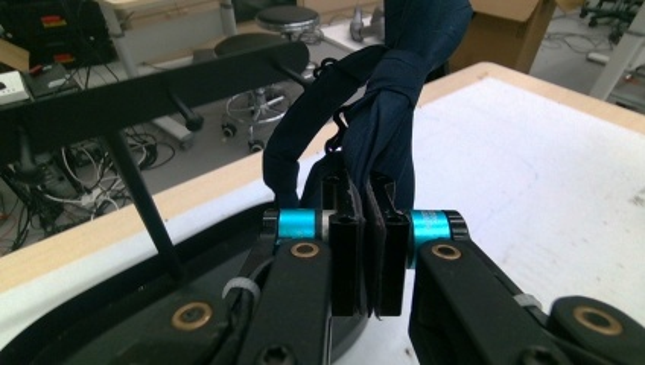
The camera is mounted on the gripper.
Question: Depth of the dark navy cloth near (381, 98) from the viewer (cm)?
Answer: 9.8 centimeters, roughly.

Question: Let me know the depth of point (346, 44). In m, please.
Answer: It's 2.585 meters away.

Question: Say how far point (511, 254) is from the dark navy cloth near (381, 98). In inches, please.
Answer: The distance is about 11.4 inches.

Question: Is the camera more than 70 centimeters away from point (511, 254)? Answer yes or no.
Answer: No.

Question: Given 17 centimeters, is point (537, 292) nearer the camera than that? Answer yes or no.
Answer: No.

